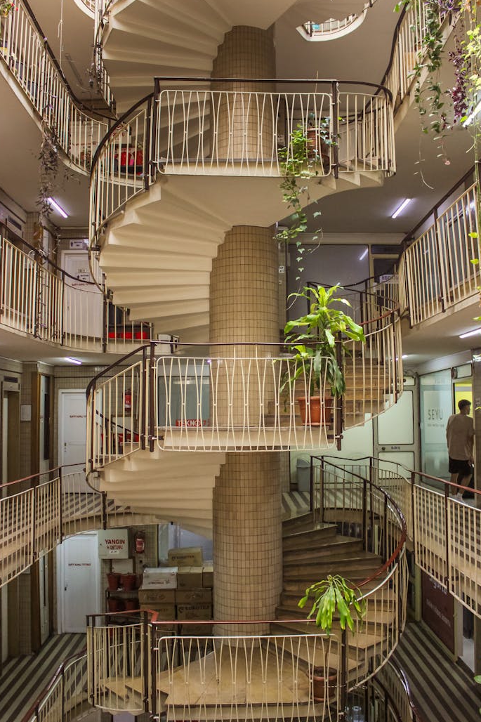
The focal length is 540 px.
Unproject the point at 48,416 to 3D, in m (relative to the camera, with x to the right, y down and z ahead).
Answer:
(-3.35, 0.96, 9.45)

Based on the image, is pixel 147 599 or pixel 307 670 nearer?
pixel 307 670

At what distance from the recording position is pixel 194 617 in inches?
311

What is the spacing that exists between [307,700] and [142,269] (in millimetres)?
4505

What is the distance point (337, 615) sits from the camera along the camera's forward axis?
546cm

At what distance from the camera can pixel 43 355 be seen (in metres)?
8.22

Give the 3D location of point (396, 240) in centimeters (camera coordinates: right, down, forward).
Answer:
(299, -231, 1035)

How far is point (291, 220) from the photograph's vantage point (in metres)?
9.83

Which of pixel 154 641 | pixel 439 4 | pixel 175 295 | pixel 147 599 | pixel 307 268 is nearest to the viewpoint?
pixel 439 4

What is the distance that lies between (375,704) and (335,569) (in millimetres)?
1661

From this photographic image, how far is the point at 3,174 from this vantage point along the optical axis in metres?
7.36

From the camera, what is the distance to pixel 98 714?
7.70 meters

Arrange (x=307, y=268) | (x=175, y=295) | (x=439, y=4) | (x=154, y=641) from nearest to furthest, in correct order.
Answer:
(x=439, y=4) → (x=154, y=641) → (x=175, y=295) → (x=307, y=268)

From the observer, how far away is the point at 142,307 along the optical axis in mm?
6230

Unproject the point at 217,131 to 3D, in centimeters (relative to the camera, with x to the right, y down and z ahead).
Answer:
(-25, -249, 590)

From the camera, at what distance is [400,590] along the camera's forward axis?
6174 mm

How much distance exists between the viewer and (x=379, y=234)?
10328 millimetres

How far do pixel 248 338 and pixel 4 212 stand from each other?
4.39 meters

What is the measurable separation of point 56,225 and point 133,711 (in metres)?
7.49

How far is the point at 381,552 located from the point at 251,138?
19.0ft

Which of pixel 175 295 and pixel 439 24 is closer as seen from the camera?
pixel 439 24

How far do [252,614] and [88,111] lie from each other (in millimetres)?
7441

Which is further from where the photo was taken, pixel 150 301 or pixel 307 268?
pixel 307 268
